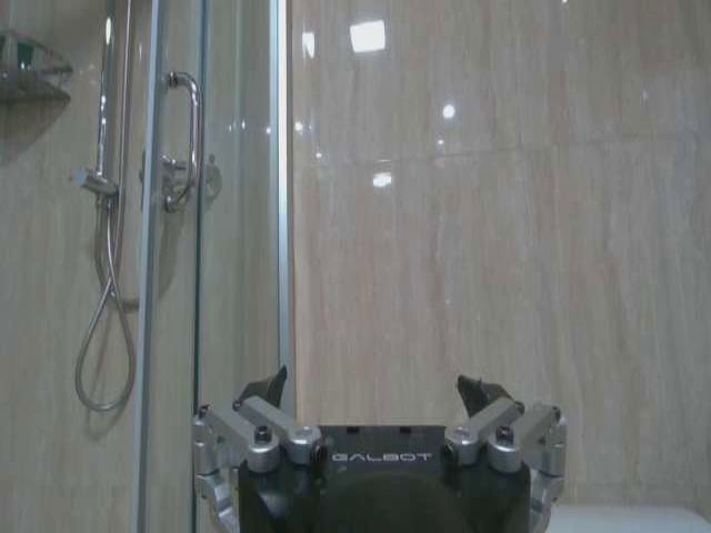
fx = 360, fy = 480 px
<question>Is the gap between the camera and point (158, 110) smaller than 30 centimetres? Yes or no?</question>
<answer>no</answer>
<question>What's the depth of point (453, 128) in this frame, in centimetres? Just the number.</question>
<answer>91.1</answer>
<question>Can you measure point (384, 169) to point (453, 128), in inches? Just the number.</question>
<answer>7.5</answer>
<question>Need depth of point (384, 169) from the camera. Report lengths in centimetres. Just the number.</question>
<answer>92.5</answer>
